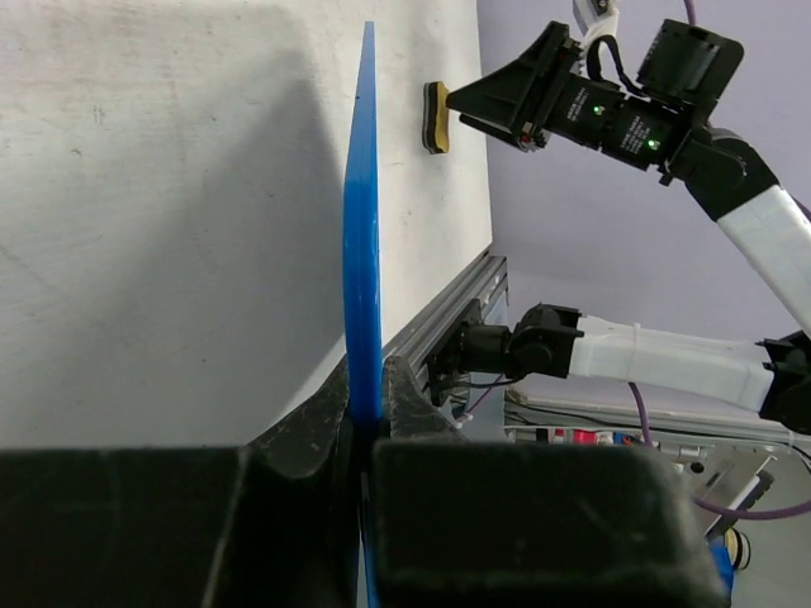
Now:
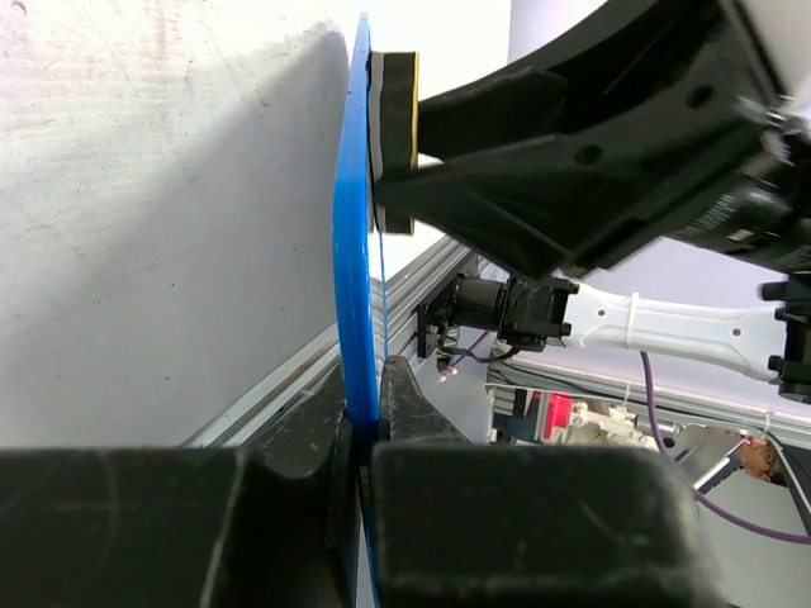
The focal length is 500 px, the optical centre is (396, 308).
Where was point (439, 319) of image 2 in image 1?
[448, 368]
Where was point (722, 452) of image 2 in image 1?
[752, 472]
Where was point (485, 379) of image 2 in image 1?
[504, 422]
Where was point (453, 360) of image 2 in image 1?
[468, 406]
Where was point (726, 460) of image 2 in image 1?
[757, 479]
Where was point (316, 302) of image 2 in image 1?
[331, 362]
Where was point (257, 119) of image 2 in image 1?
[267, 209]
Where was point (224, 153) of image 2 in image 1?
[241, 241]
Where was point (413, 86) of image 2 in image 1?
moved
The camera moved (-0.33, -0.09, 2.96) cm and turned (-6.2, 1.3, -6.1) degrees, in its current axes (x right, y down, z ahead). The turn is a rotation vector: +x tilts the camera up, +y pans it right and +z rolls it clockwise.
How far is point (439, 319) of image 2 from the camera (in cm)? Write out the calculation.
Same point in image 1: (448, 368)
Lens distortion: small
Corrected for the turn = (448, 368) rotated by (6.2, -1.3, 6.1) degrees = (432, 318)
Shift in x = 432 - 439 = -7 px, too small to triangulate
Depth: about 56.9 cm
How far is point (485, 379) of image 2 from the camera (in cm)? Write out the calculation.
Same point in image 1: (504, 422)
Lens distortion: small
Corrected for the turn = (504, 422) rotated by (6.2, -1.3, 6.1) degrees = (481, 376)
Shift in x = 481 - 485 = -4 px, too small to triangulate
Depth: about 93.0 cm
